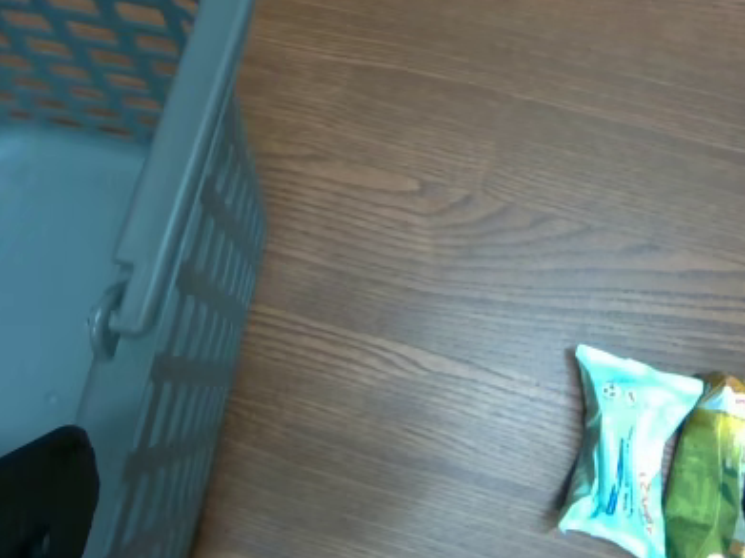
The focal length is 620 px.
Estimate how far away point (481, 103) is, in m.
0.494
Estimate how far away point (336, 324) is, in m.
0.448
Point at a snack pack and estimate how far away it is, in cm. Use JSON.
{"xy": [643, 397], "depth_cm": 41.5}
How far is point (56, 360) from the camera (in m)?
0.430
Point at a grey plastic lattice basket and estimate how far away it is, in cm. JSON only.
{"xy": [33, 210], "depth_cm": 45.5}
